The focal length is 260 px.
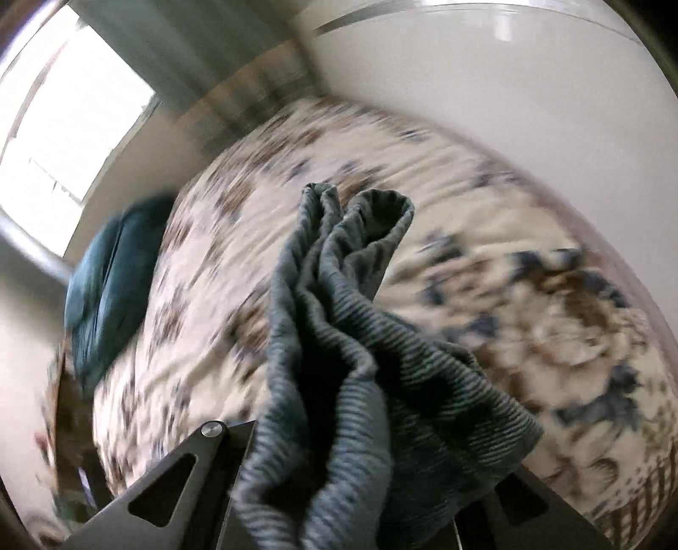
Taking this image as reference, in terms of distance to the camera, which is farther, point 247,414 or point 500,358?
point 247,414

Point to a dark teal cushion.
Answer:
[109,287]

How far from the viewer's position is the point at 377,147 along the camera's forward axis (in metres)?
0.479

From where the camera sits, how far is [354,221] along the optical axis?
0.330 feet

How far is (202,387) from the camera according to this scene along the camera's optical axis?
0.361m

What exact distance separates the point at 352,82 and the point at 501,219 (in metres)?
0.818

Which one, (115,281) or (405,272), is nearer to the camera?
(405,272)

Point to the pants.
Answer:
(340,339)

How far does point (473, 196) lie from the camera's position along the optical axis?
32.5 cm

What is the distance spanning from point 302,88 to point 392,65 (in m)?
0.692

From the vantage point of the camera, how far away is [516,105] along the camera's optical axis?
27.3 centimetres

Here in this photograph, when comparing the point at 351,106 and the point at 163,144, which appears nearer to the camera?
the point at 351,106

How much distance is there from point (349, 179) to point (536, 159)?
34.5 cm

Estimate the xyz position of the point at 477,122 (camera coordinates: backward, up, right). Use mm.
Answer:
(-386, 322, 275)

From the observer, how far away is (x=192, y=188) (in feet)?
2.999

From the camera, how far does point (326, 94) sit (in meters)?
1.010

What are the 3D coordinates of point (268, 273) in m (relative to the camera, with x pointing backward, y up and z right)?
(-0.423, 0.020, -0.115)

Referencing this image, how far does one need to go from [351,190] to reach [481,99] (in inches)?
12.56

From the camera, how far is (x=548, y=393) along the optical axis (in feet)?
0.565
